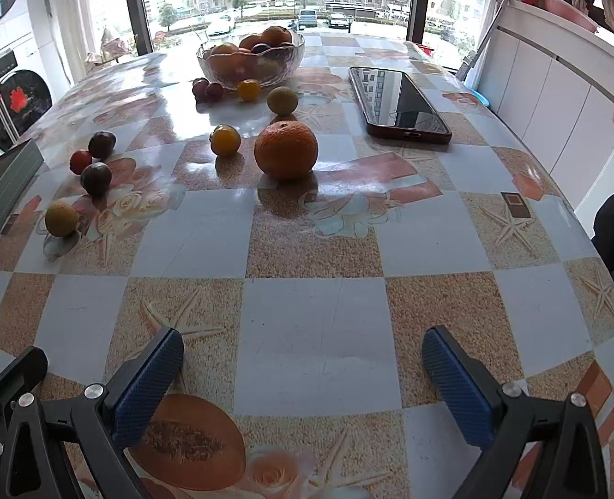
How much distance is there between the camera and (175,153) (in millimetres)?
196

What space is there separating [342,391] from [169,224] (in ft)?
0.422

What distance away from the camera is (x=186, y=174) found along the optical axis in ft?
0.588

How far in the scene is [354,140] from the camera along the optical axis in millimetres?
203

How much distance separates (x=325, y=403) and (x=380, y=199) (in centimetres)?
11.7

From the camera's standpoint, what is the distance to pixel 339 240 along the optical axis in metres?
0.145

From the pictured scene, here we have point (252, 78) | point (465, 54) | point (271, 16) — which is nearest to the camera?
point (252, 78)

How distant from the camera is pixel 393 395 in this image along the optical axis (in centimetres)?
9.9

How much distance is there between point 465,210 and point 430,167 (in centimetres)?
4.4

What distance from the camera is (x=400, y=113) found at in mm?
219

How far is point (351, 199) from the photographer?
163 millimetres

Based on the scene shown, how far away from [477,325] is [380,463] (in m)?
0.077

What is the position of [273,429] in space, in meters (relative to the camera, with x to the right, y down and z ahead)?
(-0.012, 0.068, 0.091)

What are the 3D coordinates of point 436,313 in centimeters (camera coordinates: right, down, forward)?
(6.0, 3.0, 12.0)

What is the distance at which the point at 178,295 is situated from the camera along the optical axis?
125mm

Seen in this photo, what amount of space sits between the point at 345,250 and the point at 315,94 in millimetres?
194

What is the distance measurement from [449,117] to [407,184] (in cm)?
13.5

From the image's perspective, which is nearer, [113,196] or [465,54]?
[113,196]

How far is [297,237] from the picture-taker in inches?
5.76

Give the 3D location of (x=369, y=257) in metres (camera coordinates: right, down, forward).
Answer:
(0.031, 0.004, 0.139)

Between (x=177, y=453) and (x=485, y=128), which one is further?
(x=485, y=128)

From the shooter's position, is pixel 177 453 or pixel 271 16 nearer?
pixel 177 453

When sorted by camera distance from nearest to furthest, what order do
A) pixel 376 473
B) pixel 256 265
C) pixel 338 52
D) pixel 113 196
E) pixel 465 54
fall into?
pixel 376 473, pixel 256 265, pixel 113 196, pixel 338 52, pixel 465 54
